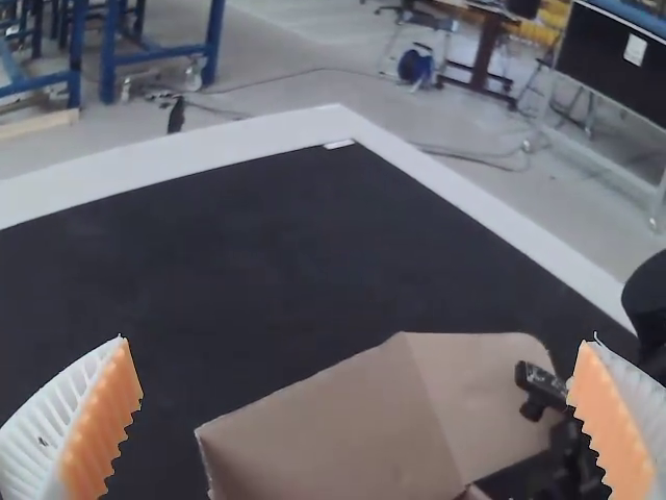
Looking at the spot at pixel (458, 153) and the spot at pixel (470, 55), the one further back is the spot at pixel (470, 55).
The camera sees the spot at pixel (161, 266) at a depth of 68.1 centimetres.
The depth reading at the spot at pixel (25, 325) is 54.1 centimetres.
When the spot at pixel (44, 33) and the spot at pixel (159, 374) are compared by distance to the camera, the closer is the spot at pixel (159, 374).
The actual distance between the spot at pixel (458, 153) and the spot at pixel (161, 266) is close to 285.1 centimetres.
